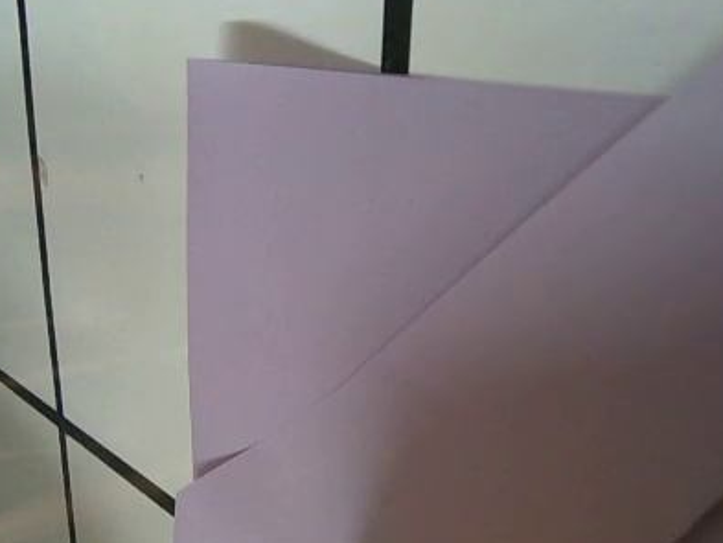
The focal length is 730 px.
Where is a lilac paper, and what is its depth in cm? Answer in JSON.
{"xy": [527, 448], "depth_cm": 7.2}
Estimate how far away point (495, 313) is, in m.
0.071
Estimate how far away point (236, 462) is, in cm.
11.1
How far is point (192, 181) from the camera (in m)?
0.106
